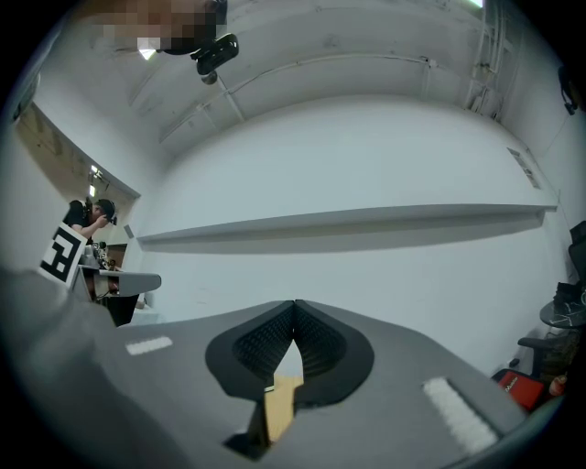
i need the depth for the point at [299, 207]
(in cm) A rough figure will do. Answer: 69 cm.
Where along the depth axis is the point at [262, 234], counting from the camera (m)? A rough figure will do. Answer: 0.89 m.
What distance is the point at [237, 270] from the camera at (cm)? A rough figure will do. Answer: 83 cm.
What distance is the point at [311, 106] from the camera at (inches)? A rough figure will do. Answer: 47 in.
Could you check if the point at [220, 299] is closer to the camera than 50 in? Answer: Yes.
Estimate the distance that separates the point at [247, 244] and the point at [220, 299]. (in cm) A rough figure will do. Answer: 41 cm.
